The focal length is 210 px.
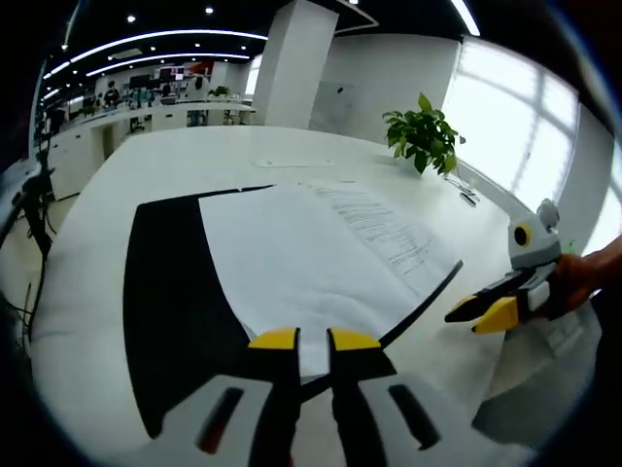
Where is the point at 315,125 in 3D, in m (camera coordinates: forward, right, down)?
(3.378, 0.030, -1.980)

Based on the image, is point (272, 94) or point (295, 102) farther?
point (295, 102)

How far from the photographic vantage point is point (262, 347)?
0.293ft

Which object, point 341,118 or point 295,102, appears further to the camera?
point 341,118

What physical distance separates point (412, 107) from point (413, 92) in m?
0.223

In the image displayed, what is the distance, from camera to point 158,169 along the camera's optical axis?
34.7cm

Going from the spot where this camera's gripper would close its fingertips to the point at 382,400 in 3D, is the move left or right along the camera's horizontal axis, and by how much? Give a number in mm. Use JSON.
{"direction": "right", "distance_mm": 19}

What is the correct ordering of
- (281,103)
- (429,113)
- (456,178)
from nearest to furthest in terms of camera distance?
(429,113), (456,178), (281,103)

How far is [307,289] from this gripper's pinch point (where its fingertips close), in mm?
86

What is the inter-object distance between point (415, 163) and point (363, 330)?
2.630ft

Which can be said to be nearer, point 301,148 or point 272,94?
point 301,148

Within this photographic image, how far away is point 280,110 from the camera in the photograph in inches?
96.53

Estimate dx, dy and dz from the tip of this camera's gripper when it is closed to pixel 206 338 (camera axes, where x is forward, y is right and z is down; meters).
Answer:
(0.021, -0.092, 0.027)

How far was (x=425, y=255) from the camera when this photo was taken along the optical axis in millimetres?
287

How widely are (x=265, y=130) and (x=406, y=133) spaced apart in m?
0.630

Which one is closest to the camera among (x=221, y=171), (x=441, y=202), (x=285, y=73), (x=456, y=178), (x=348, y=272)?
(x=348, y=272)

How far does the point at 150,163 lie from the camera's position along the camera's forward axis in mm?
365

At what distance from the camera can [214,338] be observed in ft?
0.455

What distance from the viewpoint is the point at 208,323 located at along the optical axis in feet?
0.482

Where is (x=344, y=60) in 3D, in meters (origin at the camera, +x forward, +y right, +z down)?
(2.604, 0.538, -3.013)

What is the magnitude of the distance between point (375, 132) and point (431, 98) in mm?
992

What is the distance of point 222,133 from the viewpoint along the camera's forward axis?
0.682 meters

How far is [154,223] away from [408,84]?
305.6cm

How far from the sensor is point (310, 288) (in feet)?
0.663

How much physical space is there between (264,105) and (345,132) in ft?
4.471

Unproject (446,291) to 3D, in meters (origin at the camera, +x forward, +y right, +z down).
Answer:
(0.248, 0.196, 0.085)

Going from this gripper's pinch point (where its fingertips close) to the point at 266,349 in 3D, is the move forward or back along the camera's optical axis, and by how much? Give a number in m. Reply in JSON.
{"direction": "back", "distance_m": 0.028}
